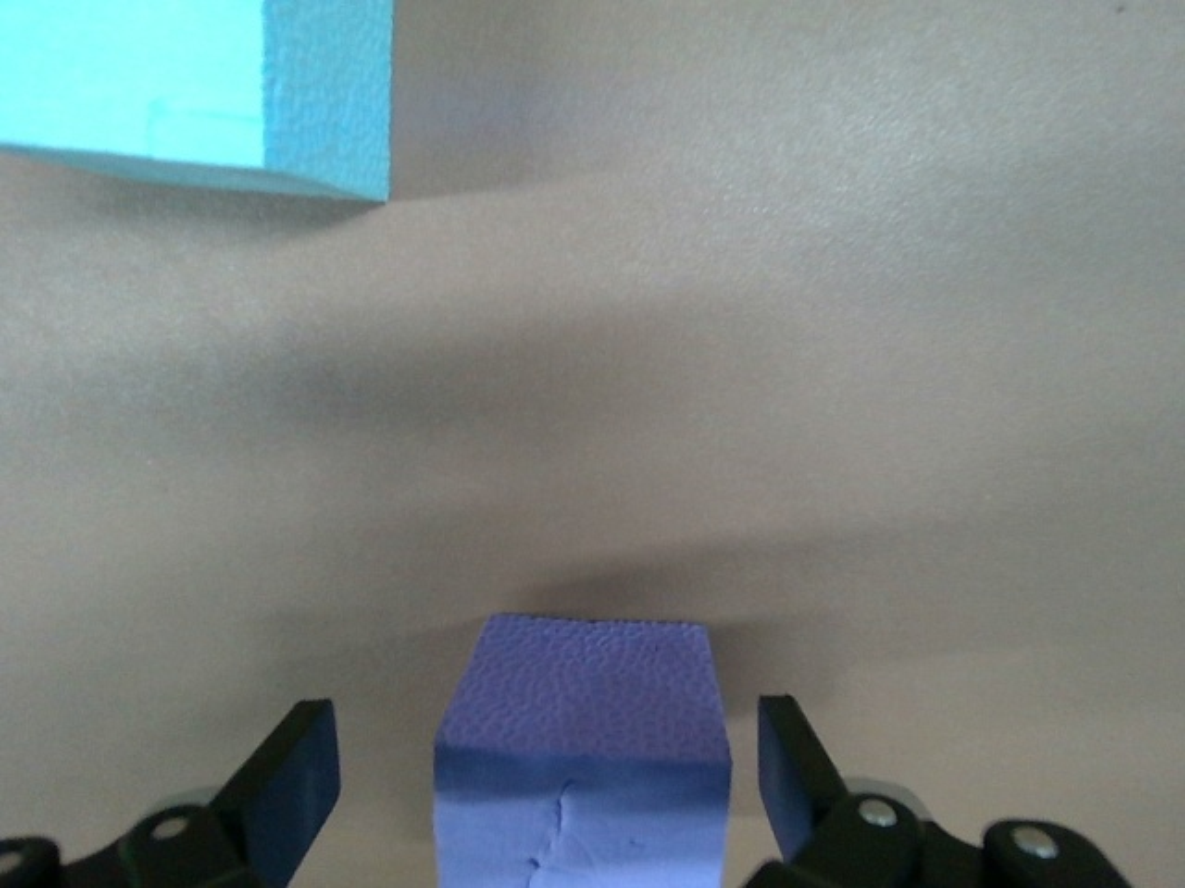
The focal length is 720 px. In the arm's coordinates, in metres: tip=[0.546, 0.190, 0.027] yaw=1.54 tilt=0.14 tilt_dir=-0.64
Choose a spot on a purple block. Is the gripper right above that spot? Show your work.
Purple block: at (578, 750)
Spot straight below the gripper: (549, 707)
Gap right in the picture ~ 0.011 m
Gap up in the picture ~ 0.013 m, after correcting for the viewing angle (in raw pixels, the point is below the landing spot)
Picture right, in the arm's axes = (cos(yaw), sin(yaw)) = (cos(1.54), sin(1.54)) = (0.031, 1.000)
Picture up, in the arm's axes = (-sin(yaw), cos(yaw)) = (-1.000, 0.031)
Move = gap right * picture right + gap up * picture up = 0.011 * (0.031, 1.000) + 0.013 * (-1.000, 0.031) = (-0.013, 0.011) m
Target = tip + move = (0.546, 0.190) + (-0.013, 0.011) = (0.533, 0.201) m
Distance to move = sqrt((-0.013)**2 + 0.011**2) = 0.017 m
Lined up (within 0.02 m)? 0.017 < 0.02, so yes
